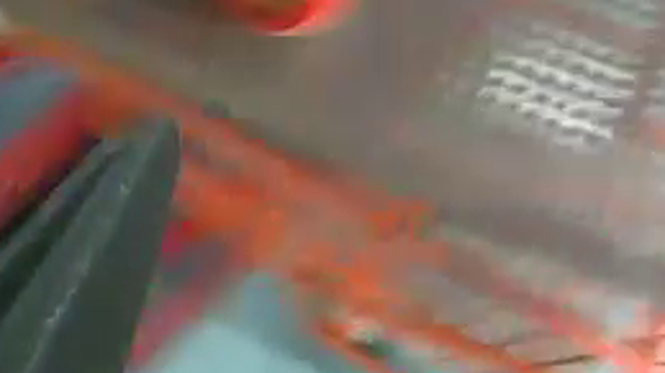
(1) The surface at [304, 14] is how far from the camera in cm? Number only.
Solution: 45
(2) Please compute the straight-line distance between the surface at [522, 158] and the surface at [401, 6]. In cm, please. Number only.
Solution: 11
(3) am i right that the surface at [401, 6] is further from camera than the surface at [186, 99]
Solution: yes
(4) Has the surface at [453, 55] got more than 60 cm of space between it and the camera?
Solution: no
